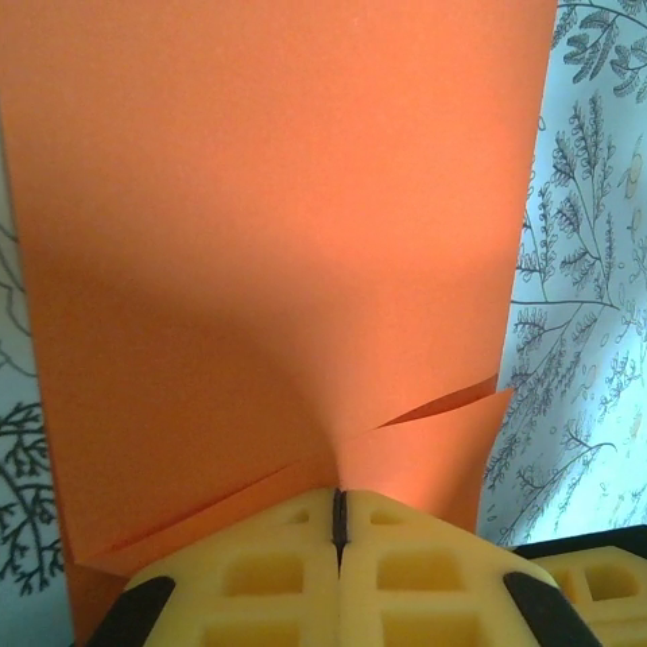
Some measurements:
side offset from the fingertips to the orange sheet at column 270, row 194: left 1 centimetre
vertical gripper jog to the orange sheet at column 270, row 194 in wrist frame: up 6 centimetres
